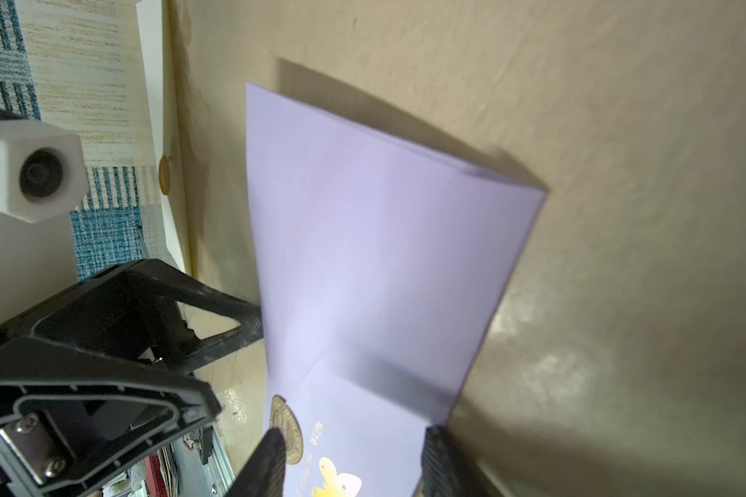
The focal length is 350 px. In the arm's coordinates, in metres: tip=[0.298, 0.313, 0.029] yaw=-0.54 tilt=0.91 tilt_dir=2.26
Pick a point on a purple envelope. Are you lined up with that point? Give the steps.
Purple envelope: pixel (390, 232)
Where the gripper would land if lowered straight down: (397, 428)
Gap right in the image ≈ 0.000 m
Gap up in the image ≈ 0.057 m
Image right, in the arm's axes = (cos(yaw), sin(yaw)) = (cos(-0.54), sin(-0.54)) = (0.858, -0.514)
Image up, in the arm's axes = (-sin(yaw), cos(yaw)) = (0.514, 0.858)
Move = gap right × image right + gap up × image up = 0.000 × (0.858, -0.514) + 0.057 × (0.514, 0.858) = (0.029, 0.049) m
Target = tip + move = (0.298, 0.313) + (0.029, 0.049) = (0.327, 0.362) m
Length of the move = √(0.029² + 0.049²) = 0.057 m
Lined up (within 0.02 m)? 0.057 ≥ 0.02, so no
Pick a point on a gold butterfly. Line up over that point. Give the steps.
Gold butterfly: pixel (339, 490)
Where the gripper would land if lowered straight down: (397, 428)
Gap right in the image ≈ -0.033 m
Gap up in the image ≈ -0.046 m
Image right, in the arm's axes = (cos(yaw), sin(yaw)) = (cos(-0.54), sin(-0.54)) = (0.858, -0.514)
Image up, in the arm's axes = (-sin(yaw), cos(yaw)) = (0.514, 0.858)
Move = gap right × image right + gap up × image up = -0.033 × (0.858, -0.514) + (-0.046) × (0.514, 0.858) = (-0.052, -0.023) m
Target = tip + move = (0.298, 0.313) + (-0.052, -0.023) = (0.246, 0.290) m
Length of the move = √((-0.052)² + (-0.023)²) = 0.057 m
Lined up to begin with (within 0.02 m)? 0.057 ≥ 0.02, so no
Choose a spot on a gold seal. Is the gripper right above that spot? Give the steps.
Gold seal: pixel (281, 416)
Where the gripper would land if lowered straight down: (397, 428)
Gap right in the image ≈ -0.082 m
Gap up in the image ≈ -0.040 m (measured parallel to the ground, though from here the point appears above the landing spot)
Image right, in the arm's axes = (cos(yaw), sin(yaw)) = (cos(-0.54), sin(-0.54)) = (0.858, -0.514)
Image up, in the arm's axes = (-sin(yaw), cos(yaw)) = (0.514, 0.858)
Move = gap right × image right + gap up × image up = -0.082 × (0.858, -0.514) + (-0.040) × (0.514, 0.858) = (-0.091, 0.008) m
Target = tip + move = (0.298, 0.313) + (-0.091, 0.008) = (0.207, 0.321) m
Length of the move = √((-0.091)² + 0.008²) = 0.091 m
Lined up (within 0.02 m)? 0.091 ≥ 0.02, so no
